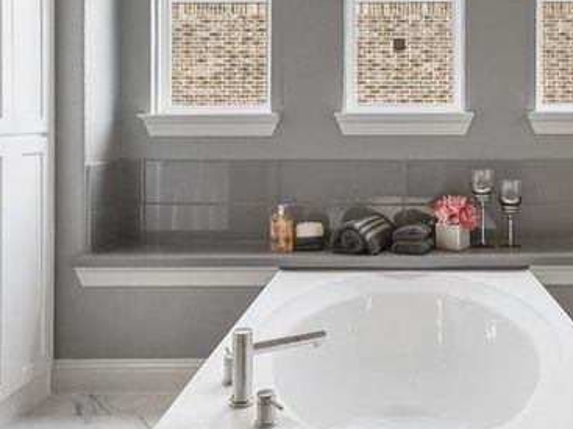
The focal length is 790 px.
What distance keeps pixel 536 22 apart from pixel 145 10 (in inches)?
68.0

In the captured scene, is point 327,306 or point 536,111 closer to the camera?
point 327,306

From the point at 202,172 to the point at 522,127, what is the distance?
4.67 ft

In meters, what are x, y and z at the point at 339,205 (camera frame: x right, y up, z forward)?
(0.24, 0.04, 3.48)

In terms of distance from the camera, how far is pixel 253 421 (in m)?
1.63

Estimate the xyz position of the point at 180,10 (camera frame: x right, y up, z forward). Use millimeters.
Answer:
(-472, 925, 3571)

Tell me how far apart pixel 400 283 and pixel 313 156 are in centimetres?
84

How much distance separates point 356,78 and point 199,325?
4.04 ft

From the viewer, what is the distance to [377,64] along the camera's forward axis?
3.45 m

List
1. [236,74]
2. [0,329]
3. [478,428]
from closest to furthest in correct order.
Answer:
[478,428] < [0,329] < [236,74]

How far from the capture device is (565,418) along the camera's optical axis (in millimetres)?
1574

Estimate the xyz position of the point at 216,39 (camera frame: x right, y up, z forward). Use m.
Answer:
(-0.31, 0.79, 3.55)

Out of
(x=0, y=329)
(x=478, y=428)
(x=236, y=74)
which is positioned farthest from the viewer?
(x=236, y=74)

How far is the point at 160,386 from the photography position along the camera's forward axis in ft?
11.2

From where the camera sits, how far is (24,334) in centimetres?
316

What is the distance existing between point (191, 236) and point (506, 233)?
139 centimetres

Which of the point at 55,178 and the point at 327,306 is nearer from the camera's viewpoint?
the point at 327,306

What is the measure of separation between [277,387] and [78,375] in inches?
66.1

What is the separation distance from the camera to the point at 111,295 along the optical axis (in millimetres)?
3374

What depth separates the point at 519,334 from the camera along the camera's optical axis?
2.35 meters

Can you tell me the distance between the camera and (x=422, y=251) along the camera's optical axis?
3.13 m

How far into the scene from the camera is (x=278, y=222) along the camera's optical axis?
3.30 metres

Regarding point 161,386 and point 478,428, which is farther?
point 161,386
